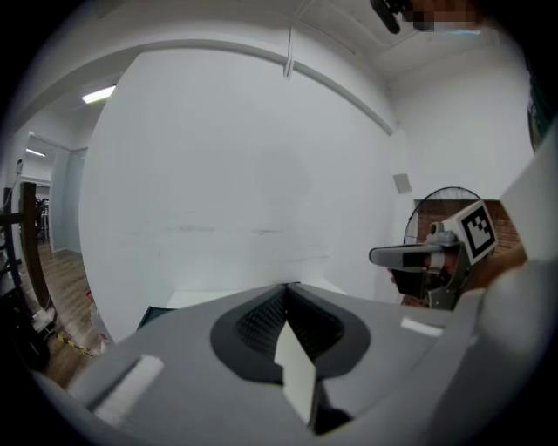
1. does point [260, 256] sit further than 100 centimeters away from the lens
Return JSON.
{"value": false}
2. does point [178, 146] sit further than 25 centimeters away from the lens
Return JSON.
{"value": true}
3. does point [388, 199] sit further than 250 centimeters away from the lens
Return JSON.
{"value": false}
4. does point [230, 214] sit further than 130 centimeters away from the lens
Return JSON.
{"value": false}
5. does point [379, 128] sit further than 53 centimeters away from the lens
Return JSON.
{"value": true}
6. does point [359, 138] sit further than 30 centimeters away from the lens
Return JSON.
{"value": true}
